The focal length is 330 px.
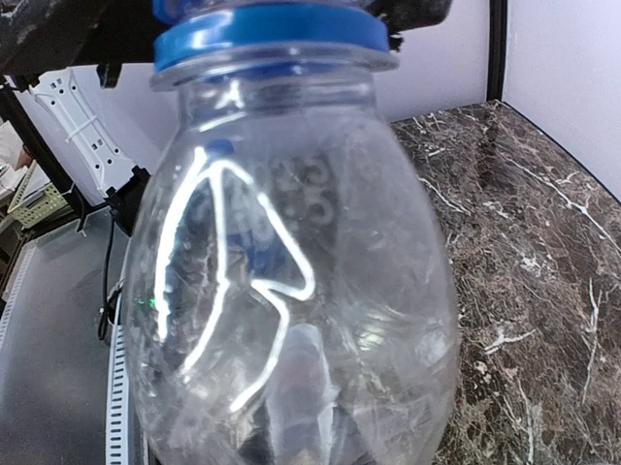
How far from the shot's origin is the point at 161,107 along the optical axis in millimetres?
570

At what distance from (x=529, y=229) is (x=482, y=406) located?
0.259 meters

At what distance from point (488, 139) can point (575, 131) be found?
18.8cm

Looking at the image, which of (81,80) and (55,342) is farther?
(81,80)

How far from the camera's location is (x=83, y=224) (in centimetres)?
64.7

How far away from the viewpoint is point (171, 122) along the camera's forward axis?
59.9cm

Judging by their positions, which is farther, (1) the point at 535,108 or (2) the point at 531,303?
(1) the point at 535,108

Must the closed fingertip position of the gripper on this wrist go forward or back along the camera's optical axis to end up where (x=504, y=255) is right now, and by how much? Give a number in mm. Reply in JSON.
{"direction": "forward", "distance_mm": 287}

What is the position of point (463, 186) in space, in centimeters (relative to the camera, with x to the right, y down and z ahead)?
(25.4, -7.4, 47.7)

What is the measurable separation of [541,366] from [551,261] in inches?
5.91

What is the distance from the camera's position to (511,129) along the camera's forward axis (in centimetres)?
54.8

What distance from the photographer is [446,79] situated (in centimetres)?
62.8

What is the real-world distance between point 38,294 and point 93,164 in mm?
377

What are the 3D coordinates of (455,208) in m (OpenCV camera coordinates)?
(0.225, -0.036, 0.451)

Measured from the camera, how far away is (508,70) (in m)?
0.591

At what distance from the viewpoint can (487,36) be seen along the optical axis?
1.872 ft

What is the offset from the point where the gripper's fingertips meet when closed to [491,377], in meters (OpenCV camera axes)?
(0.199, 0.099, 0.195)

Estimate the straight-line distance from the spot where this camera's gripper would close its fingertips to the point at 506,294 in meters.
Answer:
0.353

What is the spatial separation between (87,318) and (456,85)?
0.863 m

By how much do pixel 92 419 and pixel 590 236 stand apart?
0.740m

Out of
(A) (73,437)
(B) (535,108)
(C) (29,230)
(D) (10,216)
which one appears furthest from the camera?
(C) (29,230)

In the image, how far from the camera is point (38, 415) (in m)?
0.349

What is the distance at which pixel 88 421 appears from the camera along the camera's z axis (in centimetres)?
33.7

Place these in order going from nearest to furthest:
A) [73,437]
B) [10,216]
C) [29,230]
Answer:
[73,437]
[10,216]
[29,230]

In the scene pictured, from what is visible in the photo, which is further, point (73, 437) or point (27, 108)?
point (27, 108)

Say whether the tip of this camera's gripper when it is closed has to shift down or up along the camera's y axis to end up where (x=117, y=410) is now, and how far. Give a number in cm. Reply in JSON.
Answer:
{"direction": "down", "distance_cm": 17.6}

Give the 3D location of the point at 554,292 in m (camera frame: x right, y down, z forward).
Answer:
(0.313, 0.073, 0.326)
